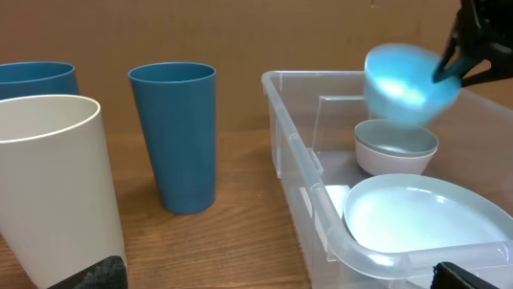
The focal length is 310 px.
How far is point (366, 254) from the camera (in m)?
0.153
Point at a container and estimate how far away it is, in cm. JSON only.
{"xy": [506, 157], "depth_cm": 35.5}
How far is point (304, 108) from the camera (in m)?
0.491
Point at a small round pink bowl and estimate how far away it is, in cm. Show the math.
Location: (396, 148)
Opposite edges: (355, 147), (437, 147)
Size in the image = 437 - 355 = 82 px
Real size ≈ 11.1 cm
Distance from the camera = focal length · real size / size in the image = 310 · 11.1 / 82 = 42.0 cm
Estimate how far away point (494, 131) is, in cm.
36.7
